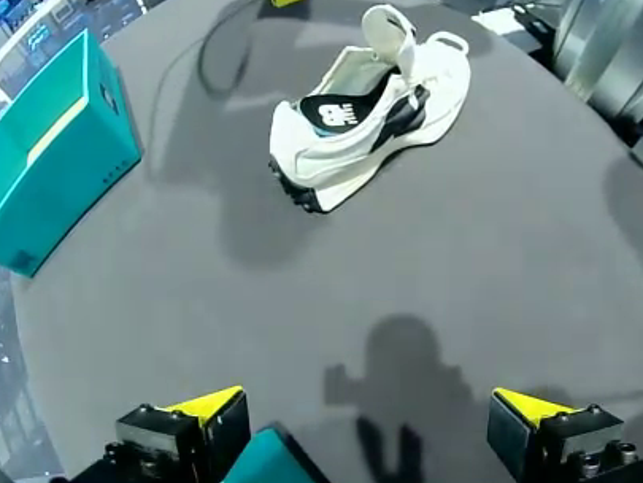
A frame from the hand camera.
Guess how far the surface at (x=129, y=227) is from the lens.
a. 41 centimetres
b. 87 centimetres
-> a.
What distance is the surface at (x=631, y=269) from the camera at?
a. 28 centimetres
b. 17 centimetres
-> a.
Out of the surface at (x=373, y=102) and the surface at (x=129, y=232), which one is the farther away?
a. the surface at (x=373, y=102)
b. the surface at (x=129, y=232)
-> b.
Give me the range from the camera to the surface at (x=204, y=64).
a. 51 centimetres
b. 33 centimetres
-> a.
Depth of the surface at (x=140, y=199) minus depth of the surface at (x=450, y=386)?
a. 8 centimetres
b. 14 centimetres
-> b.
